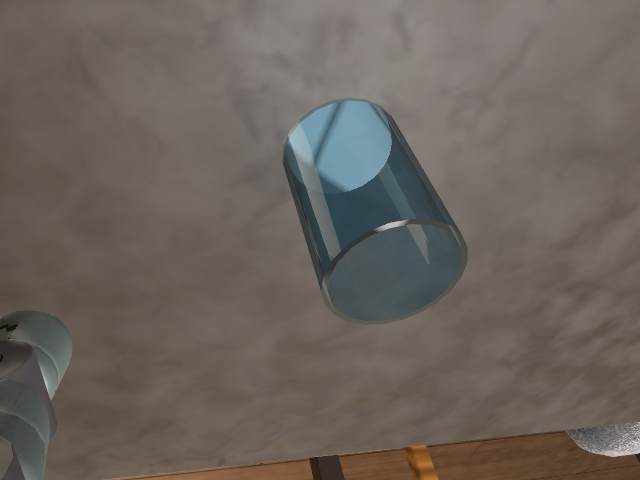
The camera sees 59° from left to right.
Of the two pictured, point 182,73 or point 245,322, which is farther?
point 245,322

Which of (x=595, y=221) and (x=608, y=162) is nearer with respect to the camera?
(x=608, y=162)

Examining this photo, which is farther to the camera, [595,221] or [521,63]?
[595,221]

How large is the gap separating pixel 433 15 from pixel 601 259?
0.283 metres

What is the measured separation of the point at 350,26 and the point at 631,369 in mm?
540

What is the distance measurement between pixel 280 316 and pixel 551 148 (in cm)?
22.1

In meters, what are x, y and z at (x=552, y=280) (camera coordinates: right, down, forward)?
(0.194, 0.034, 0.467)

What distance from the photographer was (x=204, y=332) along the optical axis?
41.2 centimetres

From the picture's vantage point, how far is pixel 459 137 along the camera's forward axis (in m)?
0.339

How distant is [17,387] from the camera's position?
0.332 feet

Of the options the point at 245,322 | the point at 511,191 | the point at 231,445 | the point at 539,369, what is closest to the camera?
the point at 511,191

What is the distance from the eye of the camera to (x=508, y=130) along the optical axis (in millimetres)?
344

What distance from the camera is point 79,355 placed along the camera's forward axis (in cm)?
39.9

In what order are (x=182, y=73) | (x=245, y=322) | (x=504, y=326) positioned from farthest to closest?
(x=504, y=326) > (x=245, y=322) > (x=182, y=73)

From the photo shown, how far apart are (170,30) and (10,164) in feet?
0.360

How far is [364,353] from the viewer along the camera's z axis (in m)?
0.479

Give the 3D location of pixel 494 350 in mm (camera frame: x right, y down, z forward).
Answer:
(163, 104, 526)

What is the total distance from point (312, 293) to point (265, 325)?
1.80 inches

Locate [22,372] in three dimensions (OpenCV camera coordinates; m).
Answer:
(-0.055, 0.025, 0.105)

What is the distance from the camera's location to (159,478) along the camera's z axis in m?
1.536

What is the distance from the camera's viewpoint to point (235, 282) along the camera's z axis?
0.383 meters

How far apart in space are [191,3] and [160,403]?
32.9 centimetres

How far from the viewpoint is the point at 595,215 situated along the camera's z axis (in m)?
0.420
